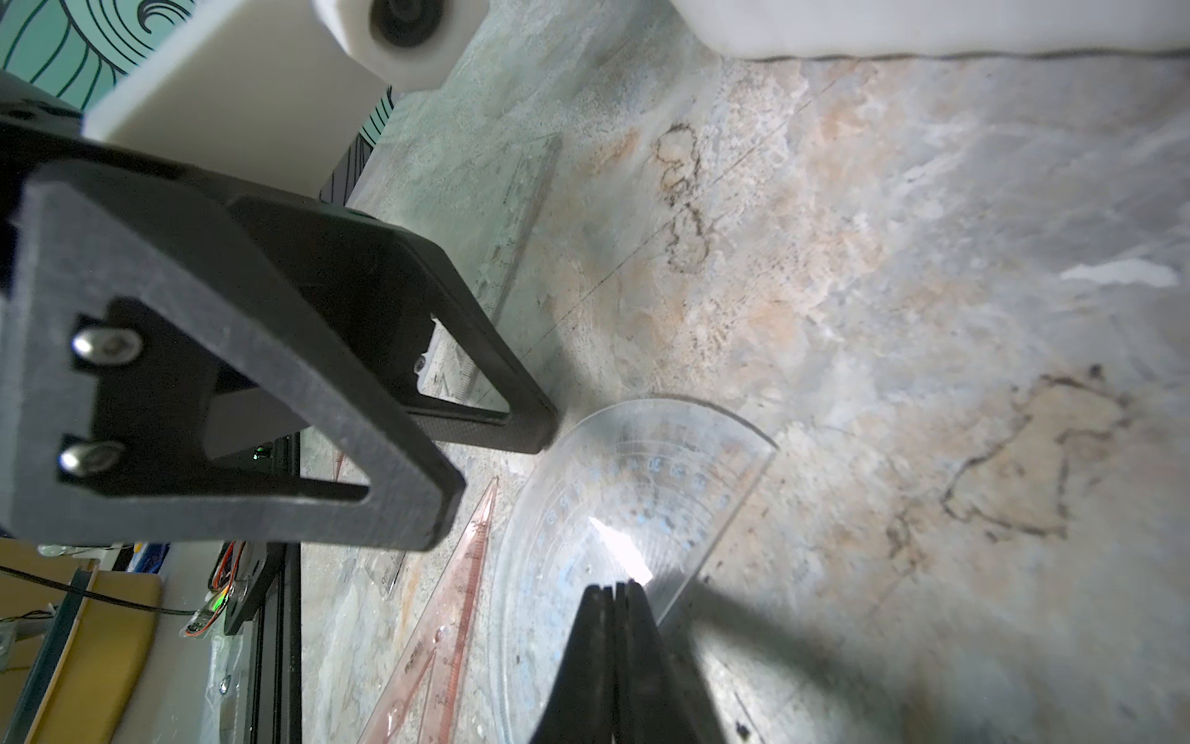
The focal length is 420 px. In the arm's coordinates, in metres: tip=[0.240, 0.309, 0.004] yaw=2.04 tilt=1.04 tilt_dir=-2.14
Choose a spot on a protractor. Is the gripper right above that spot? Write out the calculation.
Protractor: pixel (612, 490)
Where the gripper would land: (626, 602)
Gap right in the image ≈ -0.004 m
Gap up in the image ≈ 0.025 m
Image right, in the arm's axes = (cos(yaw), sin(yaw)) = (cos(2.04), sin(2.04)) = (-0.452, 0.892)
Image up, in the arm's axes = (-sin(yaw), cos(yaw)) = (-0.892, -0.452)
Move = gap right × image right + gap up × image up = -0.004 × (-0.452, 0.892) + 0.025 × (-0.892, -0.452) = (-0.020, -0.015) m
Goal = tip + move = (0.240, 0.309) + (-0.020, -0.015) = (0.220, 0.294) m
Distance to move = √((-0.020)² + (-0.015)²) = 0.025 m
Lined up (within 0.02 m)? 0.025 ≥ 0.02, so no
